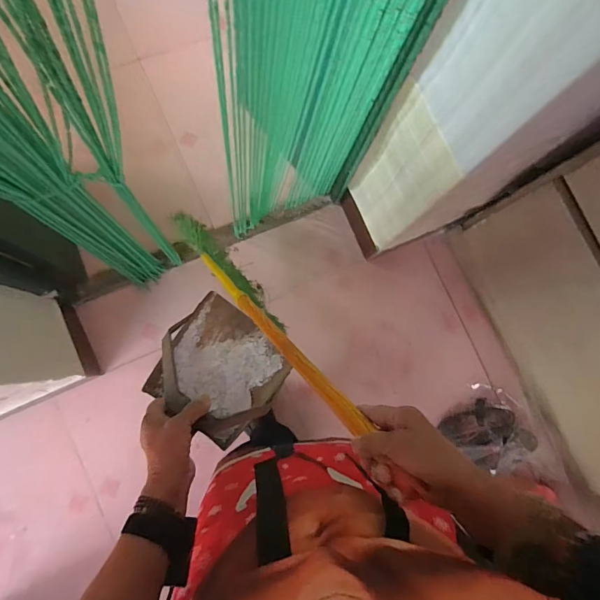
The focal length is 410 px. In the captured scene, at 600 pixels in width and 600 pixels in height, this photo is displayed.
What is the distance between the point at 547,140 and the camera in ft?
2.84

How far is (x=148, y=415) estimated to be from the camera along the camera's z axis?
51.3 cm

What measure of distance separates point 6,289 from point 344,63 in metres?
0.79

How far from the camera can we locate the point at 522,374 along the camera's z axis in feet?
4.03

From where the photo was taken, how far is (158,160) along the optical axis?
3.895 feet

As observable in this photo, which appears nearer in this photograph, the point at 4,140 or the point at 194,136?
the point at 4,140

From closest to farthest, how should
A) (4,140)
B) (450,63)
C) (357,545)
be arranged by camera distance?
(357,545)
(4,140)
(450,63)

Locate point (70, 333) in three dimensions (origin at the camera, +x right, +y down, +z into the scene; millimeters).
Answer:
(-595, 88, 1068)

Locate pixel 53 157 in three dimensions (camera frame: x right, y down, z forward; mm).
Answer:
(-313, -181, 522)

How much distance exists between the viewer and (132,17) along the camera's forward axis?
130.2 centimetres

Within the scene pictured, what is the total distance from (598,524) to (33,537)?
156.1 cm

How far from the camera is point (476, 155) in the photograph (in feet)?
2.19

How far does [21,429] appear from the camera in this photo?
3.549 feet

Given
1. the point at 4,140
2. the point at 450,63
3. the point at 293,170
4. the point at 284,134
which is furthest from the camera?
the point at 293,170

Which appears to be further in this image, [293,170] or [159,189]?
[159,189]

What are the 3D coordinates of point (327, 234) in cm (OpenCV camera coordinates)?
(8.7, -20.7, 129.9)

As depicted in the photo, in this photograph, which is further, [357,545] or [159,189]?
[159,189]

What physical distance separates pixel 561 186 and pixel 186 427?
0.88 meters

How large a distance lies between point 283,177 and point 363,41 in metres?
0.44

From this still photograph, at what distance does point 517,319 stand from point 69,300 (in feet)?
3.96

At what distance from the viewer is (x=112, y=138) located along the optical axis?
56.0cm

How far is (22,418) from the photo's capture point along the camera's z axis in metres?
1.08

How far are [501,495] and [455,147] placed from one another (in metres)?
0.57
